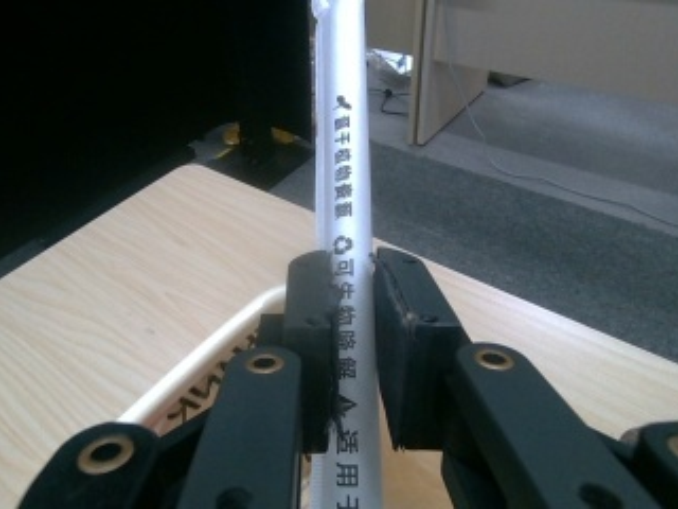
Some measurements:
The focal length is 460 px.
**Question:** How far are the point at (359, 444) and the point at (471, 361) from each other in centimeters?
**Answer:** 3 centimetres.

**Question:** distance camera the point at (240, 85)
I need it in centimeters.
**Answer:** 135 centimetres.

**Question:** For the log: distance between the point at (270, 261) and the point at (240, 85) in centimeters?
**Answer:** 106 centimetres.

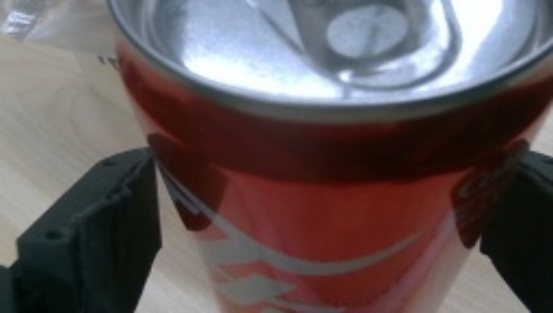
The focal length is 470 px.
**Question:** How far are the point at (87, 42) and the point at (122, 180) from each other in centimeters?
**Answer:** 9 centimetres.

**Question:** distance camera the point at (87, 42)
I need it in centimeters.
**Answer:** 15 centimetres.

**Question:** For the log: distance between the point at (85, 197) and the point at (480, 275) in centimeters?
**Answer:** 16 centimetres.

